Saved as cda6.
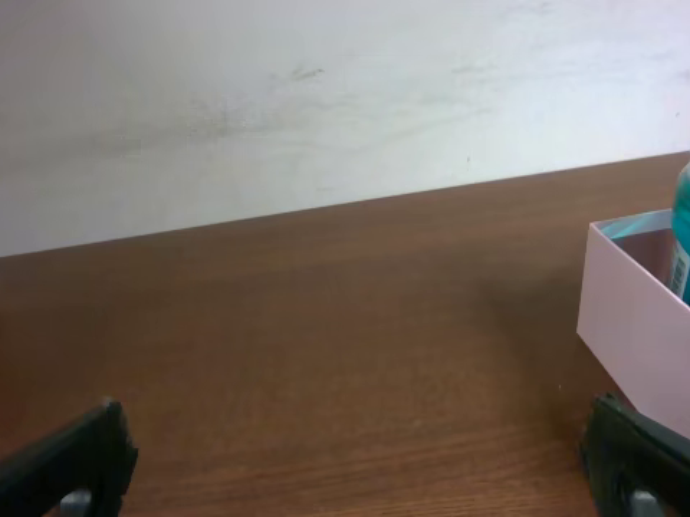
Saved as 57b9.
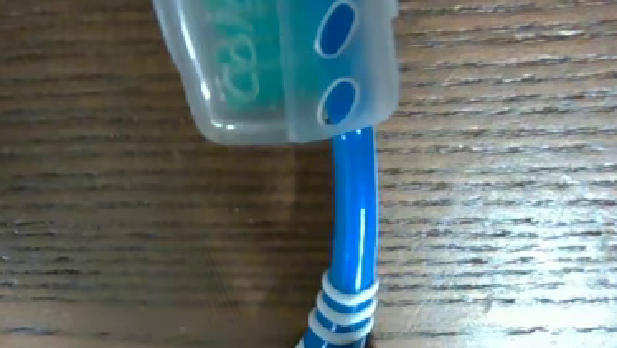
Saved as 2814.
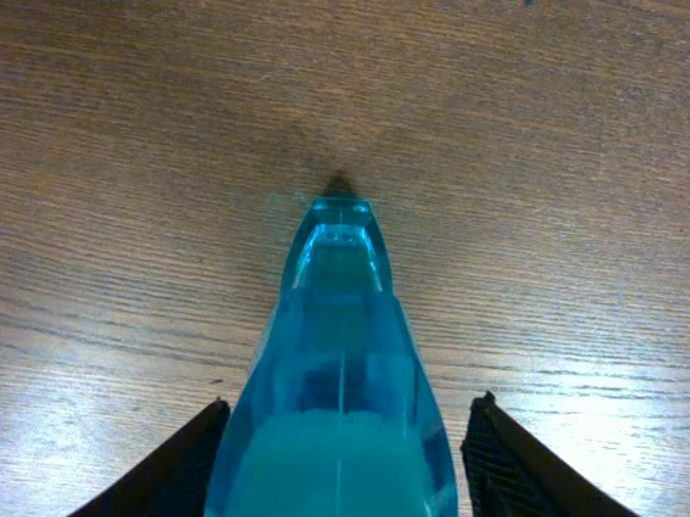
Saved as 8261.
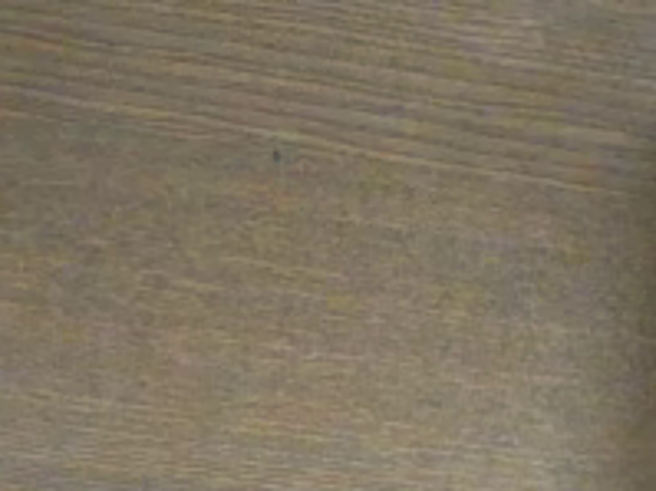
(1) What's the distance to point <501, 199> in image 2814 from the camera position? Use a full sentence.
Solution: Seen from the camera, point <501, 199> in image 2814 lies at a depth of 181 mm.
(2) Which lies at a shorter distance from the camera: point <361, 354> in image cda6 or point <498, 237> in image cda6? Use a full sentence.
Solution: Of the two, point <361, 354> in image cda6 and point <498, 237> in image cda6, the one nearest the camera is point <361, 354> in image cda6.
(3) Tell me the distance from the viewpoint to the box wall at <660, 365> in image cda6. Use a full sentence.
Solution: The image puts the box wall at <660, 365> in image cda6 at a depth of 251 mm.
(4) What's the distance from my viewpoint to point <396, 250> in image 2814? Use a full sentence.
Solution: Point <396, 250> in image 2814 is at a depth of 187 mm.
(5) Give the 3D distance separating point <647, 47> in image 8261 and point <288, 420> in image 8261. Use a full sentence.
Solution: From point <647, 47> in image 8261 to point <288, 420> in image 8261 it is 193 mm.
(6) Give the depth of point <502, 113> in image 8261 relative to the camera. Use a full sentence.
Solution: Point <502, 113> in image 8261 has a depth from the camera of 416 mm.
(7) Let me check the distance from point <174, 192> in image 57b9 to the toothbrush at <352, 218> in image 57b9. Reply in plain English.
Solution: Straight-line distance, point <174, 192> in image 57b9 to the toothbrush at <352, 218> in image 57b9: 27 mm.
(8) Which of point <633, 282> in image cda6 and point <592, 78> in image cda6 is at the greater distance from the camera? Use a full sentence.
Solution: When point <633, 282> in image cda6 and point <592, 78> in image cda6 are compared by camera distance, the farther is point <592, 78> in image cda6.
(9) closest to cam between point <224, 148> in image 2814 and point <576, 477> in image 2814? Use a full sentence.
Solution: Comparing point <224, 148> in image 2814 and point <576, 477> in image 2814, the smaller distance from the camera belongs to point <576, 477> in image 2814.
